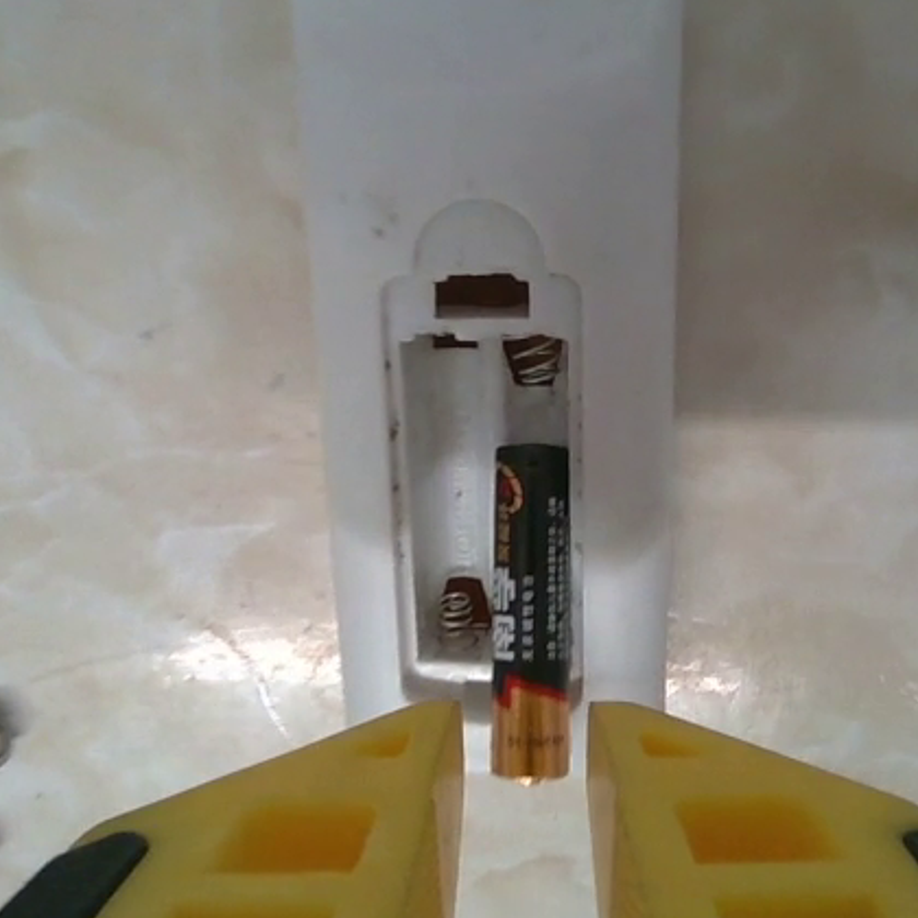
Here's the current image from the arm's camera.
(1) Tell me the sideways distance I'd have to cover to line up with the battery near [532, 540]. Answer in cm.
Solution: right: 0.1
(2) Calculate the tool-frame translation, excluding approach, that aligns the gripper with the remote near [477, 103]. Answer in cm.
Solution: left: 0.6, up: 6.2
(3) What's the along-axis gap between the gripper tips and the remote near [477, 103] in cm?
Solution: 3.9
